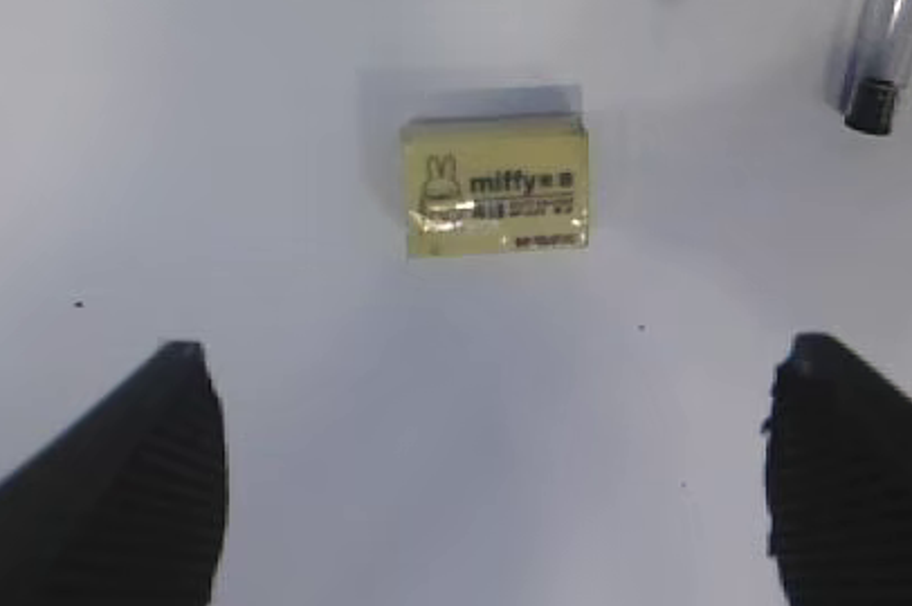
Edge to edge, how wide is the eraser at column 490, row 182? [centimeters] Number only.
3.0

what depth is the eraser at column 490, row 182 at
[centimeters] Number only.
18.3

